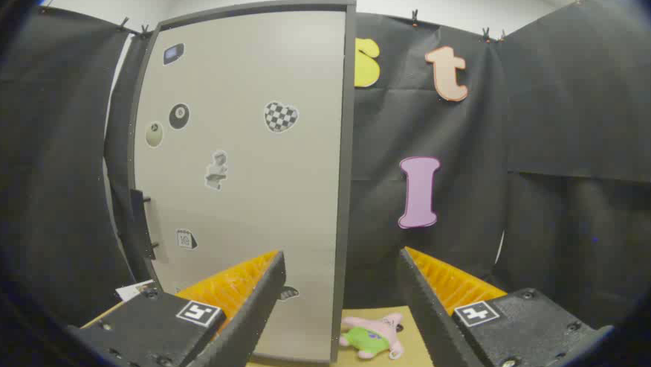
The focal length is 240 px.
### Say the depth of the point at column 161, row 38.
0.296 m.

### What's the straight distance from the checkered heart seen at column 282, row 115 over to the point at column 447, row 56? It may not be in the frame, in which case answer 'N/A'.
1.048 m.

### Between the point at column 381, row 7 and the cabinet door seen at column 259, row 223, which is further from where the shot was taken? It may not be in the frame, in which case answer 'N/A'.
The point at column 381, row 7.

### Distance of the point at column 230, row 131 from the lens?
0.331 m.

